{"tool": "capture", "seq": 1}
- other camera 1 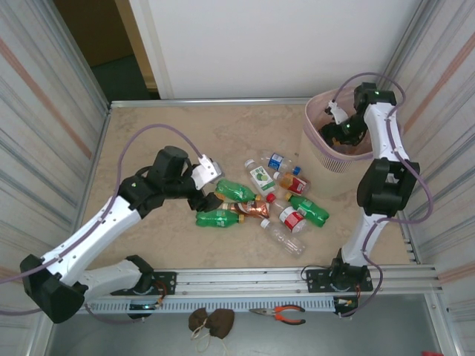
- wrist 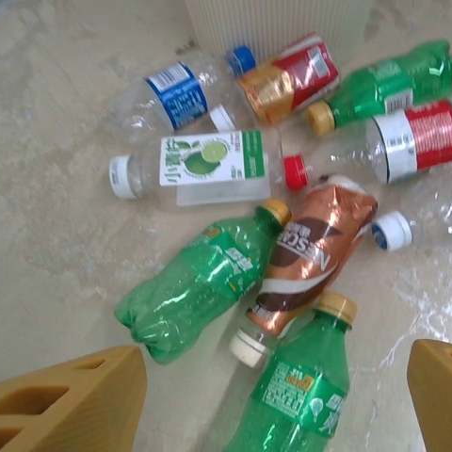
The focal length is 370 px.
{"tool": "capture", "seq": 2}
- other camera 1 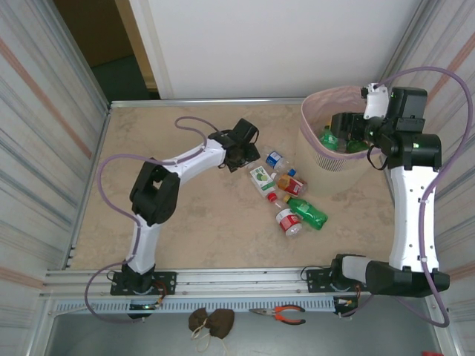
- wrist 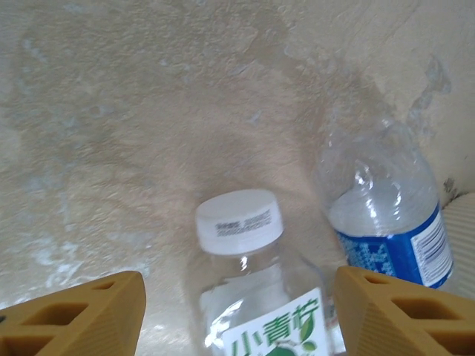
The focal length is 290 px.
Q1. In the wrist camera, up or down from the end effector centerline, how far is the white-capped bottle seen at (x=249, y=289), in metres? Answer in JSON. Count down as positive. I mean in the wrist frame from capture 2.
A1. {"down_m": 0.031}

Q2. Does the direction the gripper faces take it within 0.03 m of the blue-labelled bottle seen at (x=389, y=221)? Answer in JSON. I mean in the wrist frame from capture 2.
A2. {"estimate": false}

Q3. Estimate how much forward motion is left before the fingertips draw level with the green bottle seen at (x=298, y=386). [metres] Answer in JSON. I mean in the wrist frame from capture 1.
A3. {"estimate_m": 0.096}

